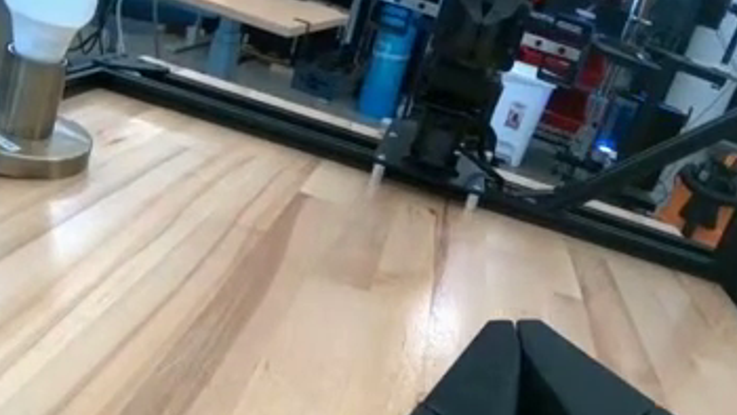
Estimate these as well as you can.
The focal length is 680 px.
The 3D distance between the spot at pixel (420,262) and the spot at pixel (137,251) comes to 9 inches.
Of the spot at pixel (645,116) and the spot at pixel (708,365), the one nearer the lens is the spot at pixel (708,365).
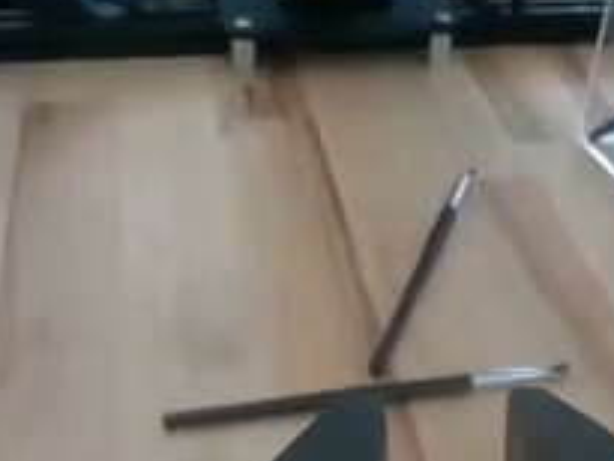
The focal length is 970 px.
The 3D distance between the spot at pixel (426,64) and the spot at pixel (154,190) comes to 7 inches.
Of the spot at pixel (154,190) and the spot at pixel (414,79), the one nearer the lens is the spot at pixel (154,190).
